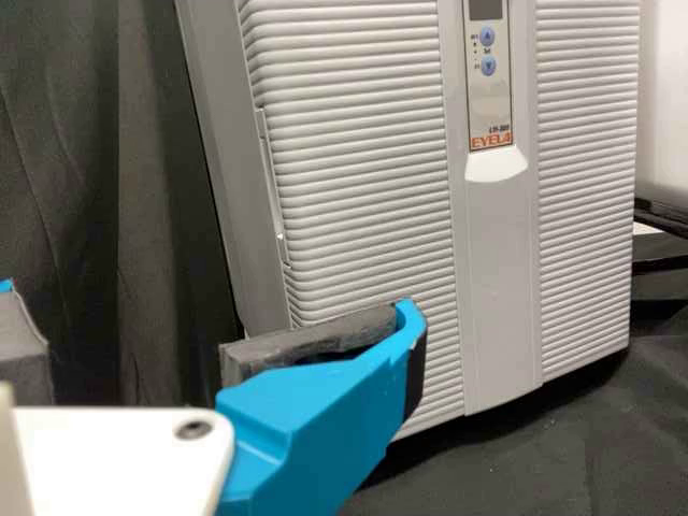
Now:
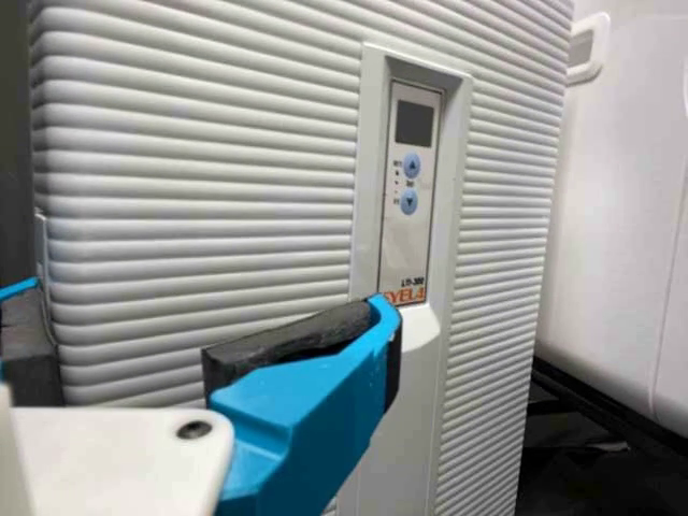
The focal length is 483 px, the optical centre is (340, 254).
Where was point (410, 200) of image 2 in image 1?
[489, 64]
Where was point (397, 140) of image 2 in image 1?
[471, 18]
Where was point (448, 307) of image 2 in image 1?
[535, 144]
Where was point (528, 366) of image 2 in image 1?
[629, 192]
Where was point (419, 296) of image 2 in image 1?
[506, 139]
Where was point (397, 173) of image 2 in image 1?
[474, 44]
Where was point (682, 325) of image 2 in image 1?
out of view
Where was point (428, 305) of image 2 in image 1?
[515, 147]
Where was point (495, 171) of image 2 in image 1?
[567, 25]
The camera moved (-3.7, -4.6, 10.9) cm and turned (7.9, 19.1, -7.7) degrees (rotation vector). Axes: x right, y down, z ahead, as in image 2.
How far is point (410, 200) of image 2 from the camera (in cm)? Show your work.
In image 1: (489, 64)
Lens distortion: small
Without the rotation = (489, 64) rotated by (-7.9, -19.1, 7.7) degrees = (339, 154)
Disparity in x = 339 - 410 = -71 px
Pixels from centre = 339 - 340 = -1 px
Depth = (focal length · move right - pixels from centre · move ahead) / disparity = (483 · (-3.7) - (-1) · 10.9) / (-71) = (-1787.1 - (-10.9)) / (-71) = -1776.2 / (-71) = 25.0 cm
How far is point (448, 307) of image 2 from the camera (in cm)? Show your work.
In image 1: (535, 144)
Lens distortion: small
Without the rotation = (535, 144) rotated by (-7.9, -19.1, 7.7) degrees = (370, 232)
Disparity in x = 370 - 448 = -78 px
Pixels from centre = 370 - 340 = 30 px
Depth = (focal length · move right - pixels from centre · move ahead) / disparity = (483 · (-3.7) - 30 · 10.9) / (-78) = (-1787.1 - 327) / (-78) = -2114.1 / (-78) = 27.1 cm
